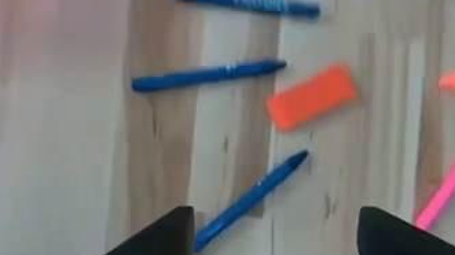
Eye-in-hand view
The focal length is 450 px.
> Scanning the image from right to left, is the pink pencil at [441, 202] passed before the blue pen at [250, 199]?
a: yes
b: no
a
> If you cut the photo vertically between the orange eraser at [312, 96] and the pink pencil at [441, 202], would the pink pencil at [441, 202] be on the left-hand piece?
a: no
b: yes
a
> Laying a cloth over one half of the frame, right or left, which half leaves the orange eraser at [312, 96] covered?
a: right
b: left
a
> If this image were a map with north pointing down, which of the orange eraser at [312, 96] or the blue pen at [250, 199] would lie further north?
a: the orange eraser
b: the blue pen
b
